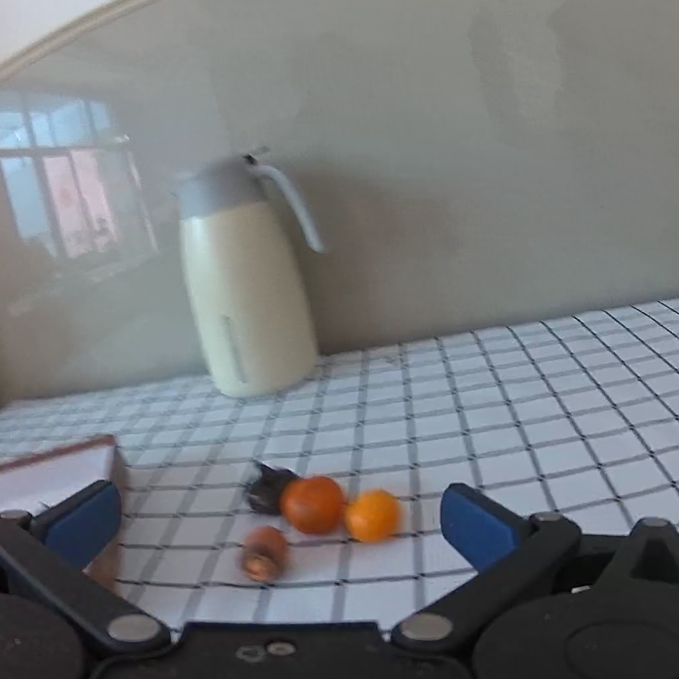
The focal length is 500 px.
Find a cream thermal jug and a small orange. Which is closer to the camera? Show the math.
Cream thermal jug: at (240, 269), depth ≈ 52.4 cm
Small orange: at (373, 516), depth ≈ 29.9 cm
Compare the depths: 29.9 < 52.4
Closer: small orange
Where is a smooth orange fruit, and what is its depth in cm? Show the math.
Location: (314, 500)
Endpoints: (280, 505), (344, 505)
Size in the image = 344 - 280 = 64 px
Physical size ≈ 4.4 cm
Depth = focal length * physical size / size in the image = 500 * 4.4 / 64 = 34.4 cm
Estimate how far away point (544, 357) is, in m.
0.49
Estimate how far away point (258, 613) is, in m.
0.27
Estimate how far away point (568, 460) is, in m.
0.33
